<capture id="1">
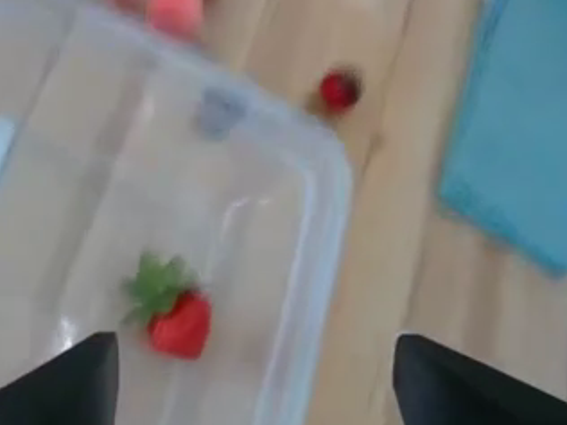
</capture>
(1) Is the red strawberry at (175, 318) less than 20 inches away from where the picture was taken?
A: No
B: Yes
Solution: B: Yes
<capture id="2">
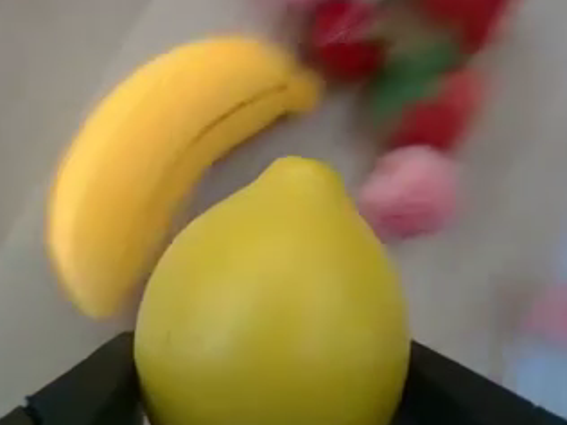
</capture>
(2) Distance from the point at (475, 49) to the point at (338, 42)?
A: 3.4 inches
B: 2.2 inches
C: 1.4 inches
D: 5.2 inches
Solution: B: 2.2 inches
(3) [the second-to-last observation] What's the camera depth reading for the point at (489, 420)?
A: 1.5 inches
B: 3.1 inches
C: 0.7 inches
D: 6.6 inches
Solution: B: 3.1 inches
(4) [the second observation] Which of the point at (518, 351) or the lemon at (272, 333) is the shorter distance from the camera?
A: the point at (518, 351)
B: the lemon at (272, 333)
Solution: B: the lemon at (272, 333)
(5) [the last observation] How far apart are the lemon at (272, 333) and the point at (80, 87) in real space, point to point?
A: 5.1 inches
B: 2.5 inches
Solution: A: 5.1 inches
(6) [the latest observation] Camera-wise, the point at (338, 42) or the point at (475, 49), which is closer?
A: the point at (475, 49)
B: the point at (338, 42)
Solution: B: the point at (338, 42)
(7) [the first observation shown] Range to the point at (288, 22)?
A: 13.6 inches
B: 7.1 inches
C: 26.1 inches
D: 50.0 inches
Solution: A: 13.6 inches
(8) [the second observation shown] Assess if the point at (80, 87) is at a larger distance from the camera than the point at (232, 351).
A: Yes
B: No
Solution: A: Yes
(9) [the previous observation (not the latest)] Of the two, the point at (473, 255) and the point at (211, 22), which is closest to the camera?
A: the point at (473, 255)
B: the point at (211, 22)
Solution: B: the point at (211, 22)
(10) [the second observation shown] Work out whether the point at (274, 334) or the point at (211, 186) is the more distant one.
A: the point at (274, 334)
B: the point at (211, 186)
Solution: B: the point at (211, 186)
